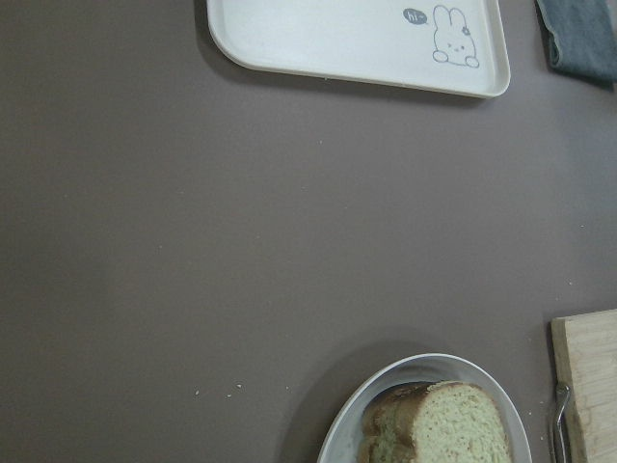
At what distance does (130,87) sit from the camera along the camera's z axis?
0.305m

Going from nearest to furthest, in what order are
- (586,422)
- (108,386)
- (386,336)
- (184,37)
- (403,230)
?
1. (108,386)
2. (184,37)
3. (386,336)
4. (403,230)
5. (586,422)

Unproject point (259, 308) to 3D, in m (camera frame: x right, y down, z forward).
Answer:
(-0.035, 0.053, 0.318)

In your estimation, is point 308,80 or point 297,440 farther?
point 308,80

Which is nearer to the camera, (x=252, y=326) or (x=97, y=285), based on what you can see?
(x=97, y=285)

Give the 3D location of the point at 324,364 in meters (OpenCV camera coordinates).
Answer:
(0.011, 0.096, 0.332)

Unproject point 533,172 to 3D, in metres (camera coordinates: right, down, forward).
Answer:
(0.233, -0.064, 0.465)

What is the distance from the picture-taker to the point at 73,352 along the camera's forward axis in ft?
0.873

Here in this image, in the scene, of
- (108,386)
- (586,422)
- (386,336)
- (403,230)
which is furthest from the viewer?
(586,422)

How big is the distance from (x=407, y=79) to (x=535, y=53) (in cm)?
19.8

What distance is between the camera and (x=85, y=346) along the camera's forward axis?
0.269 m

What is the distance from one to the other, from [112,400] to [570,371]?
39.2 centimetres

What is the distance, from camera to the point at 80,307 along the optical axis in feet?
0.890

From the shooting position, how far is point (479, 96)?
1.437ft

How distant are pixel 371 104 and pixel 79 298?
272mm

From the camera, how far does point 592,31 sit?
0.541m

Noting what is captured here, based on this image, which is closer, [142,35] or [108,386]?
[108,386]

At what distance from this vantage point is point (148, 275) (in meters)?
0.291

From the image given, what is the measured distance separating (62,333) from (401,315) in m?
0.245

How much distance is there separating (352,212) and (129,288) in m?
0.177

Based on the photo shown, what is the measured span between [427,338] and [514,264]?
0.127 meters

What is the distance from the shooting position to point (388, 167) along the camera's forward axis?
1.267 feet

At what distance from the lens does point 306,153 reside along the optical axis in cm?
35.4
